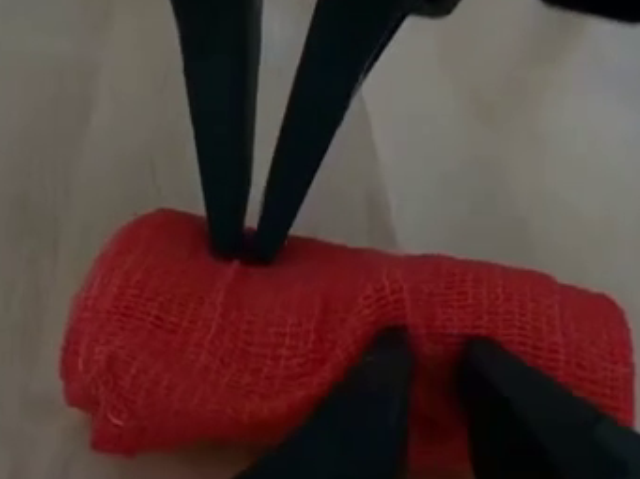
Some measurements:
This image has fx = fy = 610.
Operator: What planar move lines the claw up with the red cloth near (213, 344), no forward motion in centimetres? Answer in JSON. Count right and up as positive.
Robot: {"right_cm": -4.0, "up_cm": 0.4}
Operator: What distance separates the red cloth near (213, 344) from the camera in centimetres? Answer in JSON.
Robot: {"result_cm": 10.9}
